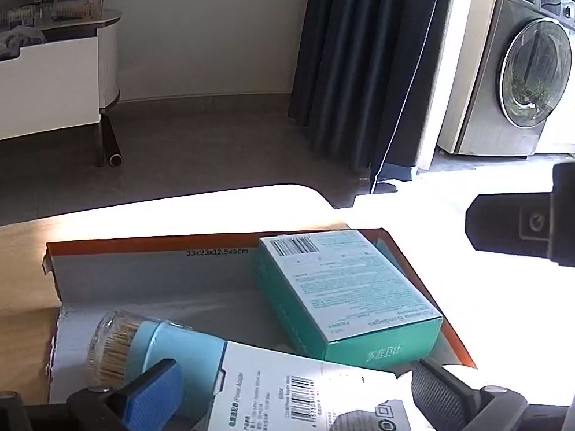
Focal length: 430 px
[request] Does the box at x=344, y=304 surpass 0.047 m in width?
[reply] yep
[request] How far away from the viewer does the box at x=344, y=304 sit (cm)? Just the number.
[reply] 23
